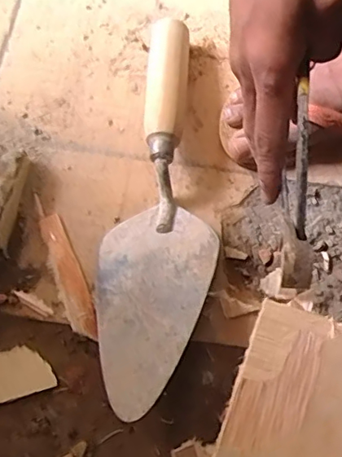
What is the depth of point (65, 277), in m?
0.406
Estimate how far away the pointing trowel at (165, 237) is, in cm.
41.2
